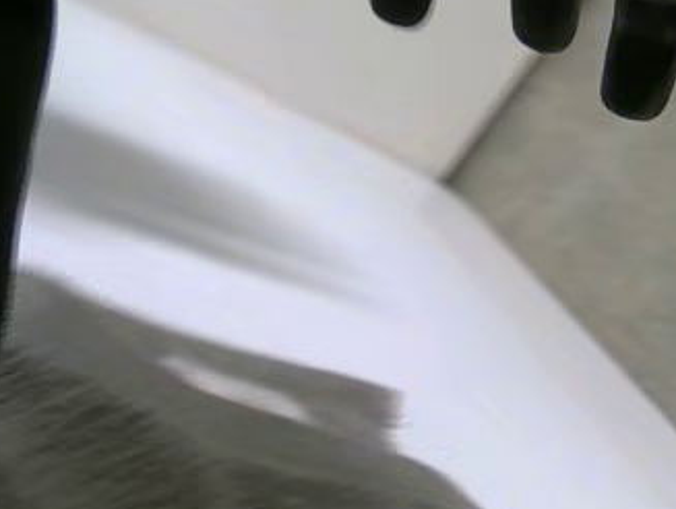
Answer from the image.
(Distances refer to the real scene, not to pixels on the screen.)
<question>How far are point (592, 125) and point (643, 247) from each other? Use a full sentence.</question>
<answer>Point (592, 125) and point (643, 247) are 14.5 centimetres apart.</answer>
<question>Check the photo: how much farther is point (592, 125) than point (191, 38)? Use a full sentence.</question>
<answer>In this image, point (592, 125) is behind point (191, 38) by roughly 10.4 centimetres.</answer>
<question>53 centimetres: is point (507, 23) farther than that from the camera? Answer yes or no.</question>
<answer>yes</answer>
<question>For this image, is point (643, 247) less than 41 centimetres away from the camera? Answer yes or no.</question>
<answer>no</answer>
<question>I need to know which is nearer the camera, point (674, 255) or point (488, 27). Use a full sentence.</question>
<answer>Depth-wise, of point (674, 255) and point (488, 27), the nearer is point (674, 255).</answer>
<question>Tell me if point (79, 81) is nearer to the camera than 80 centimetres. Answer yes or no.</question>
<answer>yes</answer>
